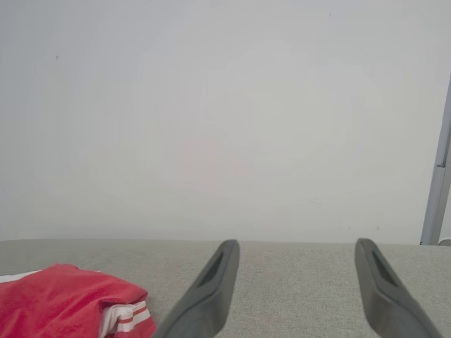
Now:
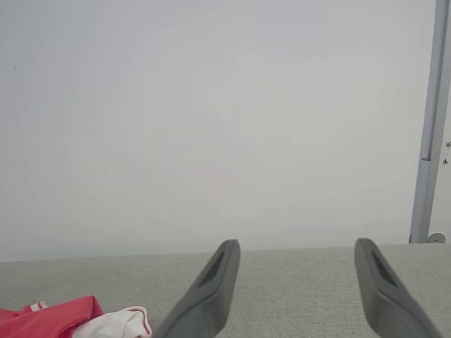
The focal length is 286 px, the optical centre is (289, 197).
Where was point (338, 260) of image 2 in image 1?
[351, 254]
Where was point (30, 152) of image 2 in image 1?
[64, 137]
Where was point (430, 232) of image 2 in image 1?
[441, 237]
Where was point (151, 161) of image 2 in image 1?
[177, 152]
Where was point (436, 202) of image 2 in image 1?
[448, 208]
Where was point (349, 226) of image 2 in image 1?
[361, 226]
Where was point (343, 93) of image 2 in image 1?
[364, 96]
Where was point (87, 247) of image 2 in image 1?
[110, 230]
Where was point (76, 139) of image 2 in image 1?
[108, 127]
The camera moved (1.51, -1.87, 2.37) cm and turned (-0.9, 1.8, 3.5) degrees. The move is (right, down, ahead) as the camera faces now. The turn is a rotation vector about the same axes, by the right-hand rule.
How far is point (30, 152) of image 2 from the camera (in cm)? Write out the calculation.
Same point in image 1: (64, 137)
Lens distortion: too large to triangulate
Estimated depth ≈ 57.7 cm
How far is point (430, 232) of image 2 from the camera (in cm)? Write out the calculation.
Same point in image 1: (441, 237)
Lens distortion: small
With the camera's turn undone = (441, 237) rotated by (0.9, -1.8, -3.5) degrees = (431, 223)
Parallax in y = 223 − 232 = -9 px, too small to triangulate
Estimated depth ≈ 70.3 cm
